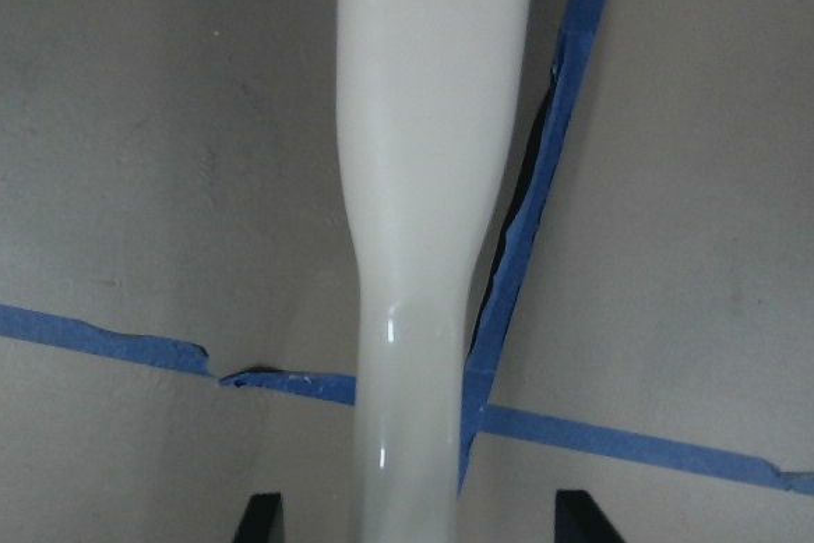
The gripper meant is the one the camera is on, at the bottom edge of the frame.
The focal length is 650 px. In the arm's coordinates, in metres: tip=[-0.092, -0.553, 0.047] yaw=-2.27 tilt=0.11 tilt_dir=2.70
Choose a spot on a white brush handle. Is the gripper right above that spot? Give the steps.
White brush handle: at (430, 21)
Where the gripper would land: (419, 525)
Offset right in the image ≈ 0.002 m
Offset up in the image ≈ 0.117 m
Image right, in the arm's axes = (cos(yaw), sin(yaw)) = (cos(-2.27), sin(-2.27)) = (-0.644, -0.765)
Image up, in the arm's axes = (-sin(yaw), cos(yaw)) = (0.765, -0.644)
Move = offset right × image right + offset up × image up = 0.002 × (-0.644, -0.765) + 0.117 × (0.765, -0.644) = (0.088, -0.077) m
Target = tip + move = (-0.092, -0.553) + (0.088, -0.077) = (-0.004, -0.630) m
Length of the move = √(0.088² + (-0.077)²) = 0.117 m
Lined up (within 0.02 m)? 0.117 ≥ 0.02, so no
